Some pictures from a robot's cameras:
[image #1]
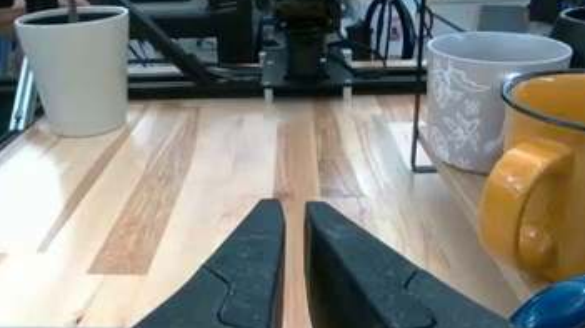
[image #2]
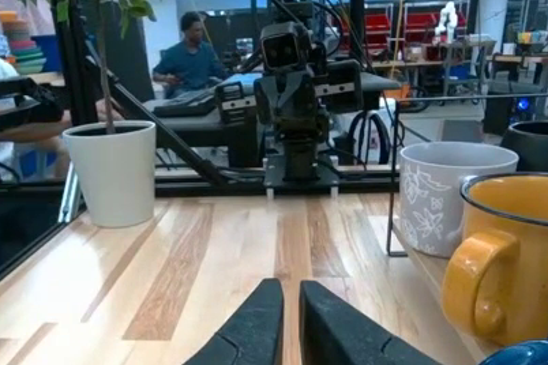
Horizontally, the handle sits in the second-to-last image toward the right.
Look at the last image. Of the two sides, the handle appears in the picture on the right.
